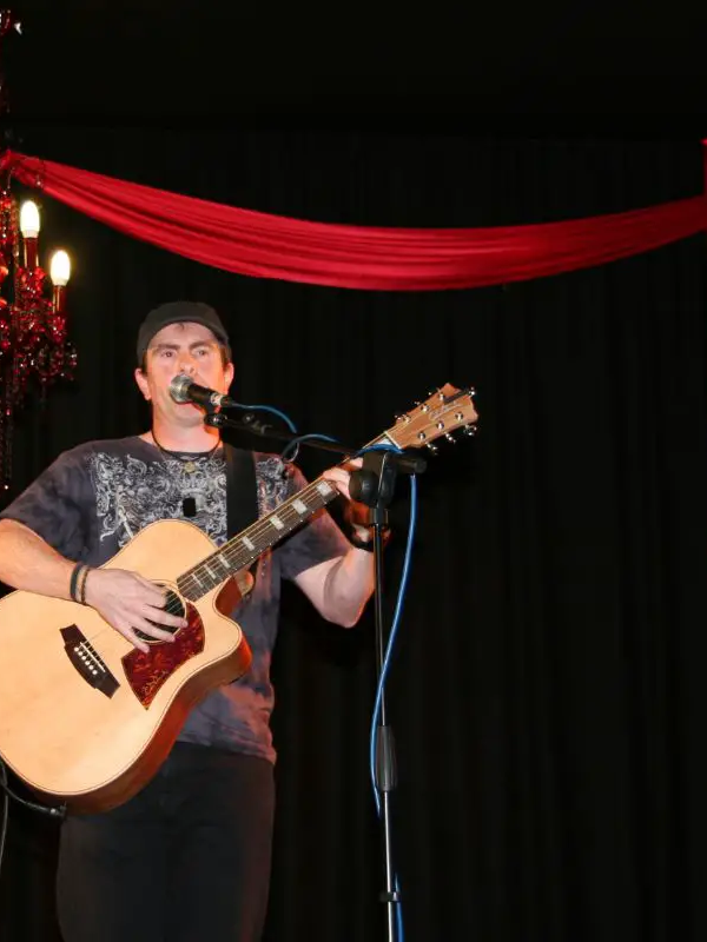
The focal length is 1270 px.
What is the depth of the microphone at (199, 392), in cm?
267.0
